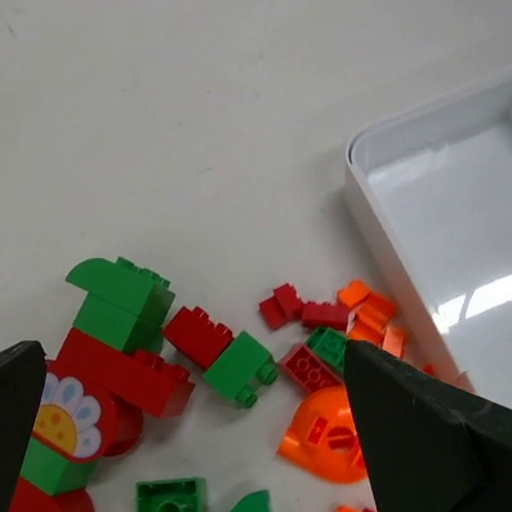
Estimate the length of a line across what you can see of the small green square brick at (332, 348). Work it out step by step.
Real span ≈ 1.6 cm
Opposite edges: (323, 359), (343, 336)
Span in the image = √((343 − 323)² + (359 − 336)²) = 30 px
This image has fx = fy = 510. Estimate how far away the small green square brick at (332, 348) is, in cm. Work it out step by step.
Depth = focal length × real span ÷ span in the image = 510 × 1.6 ÷ 30 = 27.2 cm
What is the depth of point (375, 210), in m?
0.25
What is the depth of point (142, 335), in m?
0.26
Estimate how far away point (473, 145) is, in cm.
28.7
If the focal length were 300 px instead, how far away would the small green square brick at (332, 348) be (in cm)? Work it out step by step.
Depth = focal length × real span ÷ span in the image = 300 × 1.6 ÷ 30 = 16.0 cm
